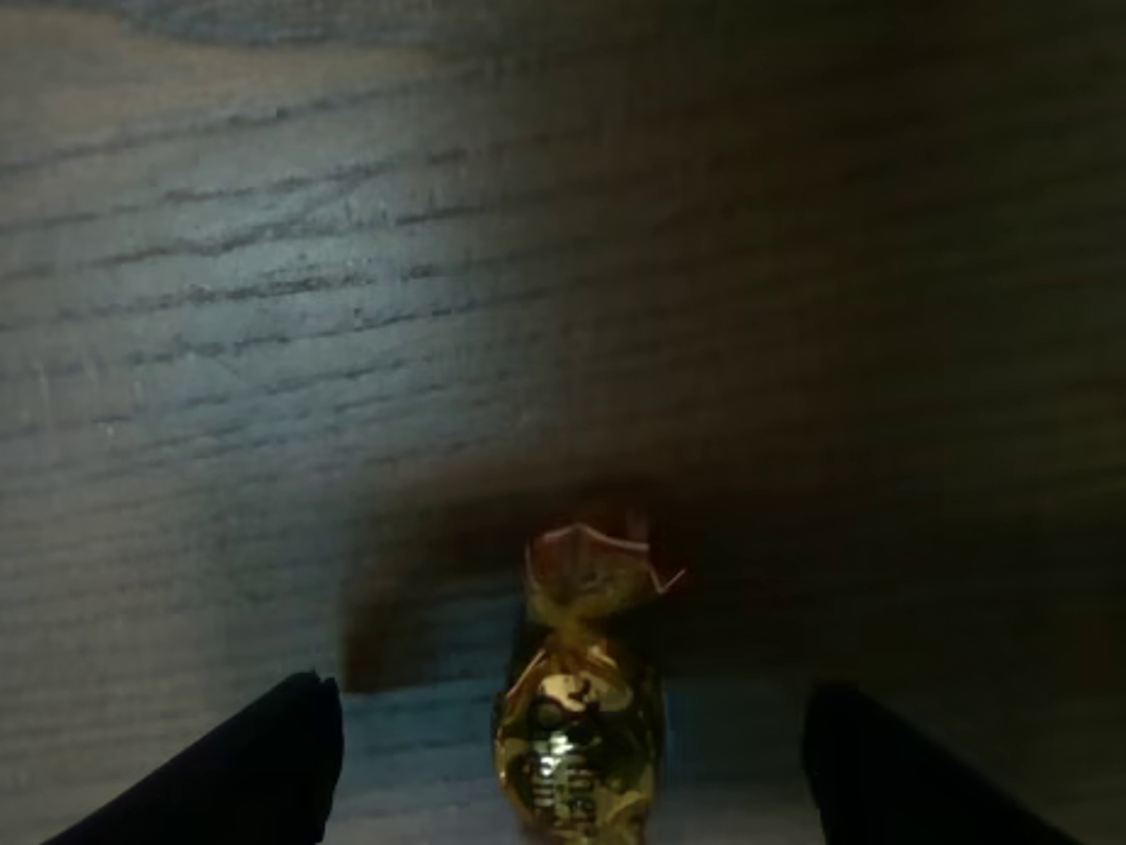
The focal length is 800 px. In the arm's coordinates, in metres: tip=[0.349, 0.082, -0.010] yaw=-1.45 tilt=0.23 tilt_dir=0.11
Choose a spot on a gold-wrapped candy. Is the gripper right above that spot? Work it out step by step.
Gold-wrapped candy: at (583, 685)
Spot straight below the gripper: (585, 681)
Error right in the picture ≈ 0.000 m
Error up in the picture ≈ 0.005 m
Picture right, in the arm's axes = (cos(yaw), sin(yaw)) = (cos(-1.45), sin(-1.45)) = (0.121, -0.993)
Picture up, in the arm's axes = (-sin(yaw), cos(yaw)) = (0.993, 0.121)
Move = error right × picture right + error up × picture up = 0.000 × (0.121, -0.993) + 0.005 × (0.993, 0.121) = (0.005, 0.001) m
New position = tip + move = (0.349, 0.082) + (0.005, 0.001) = (0.354, 0.083) m
Length of the move = √(0.005² + 0.001²) = 0.005 m
Lined up (within 0.02 m)? 0.005 < 0.02, so yes
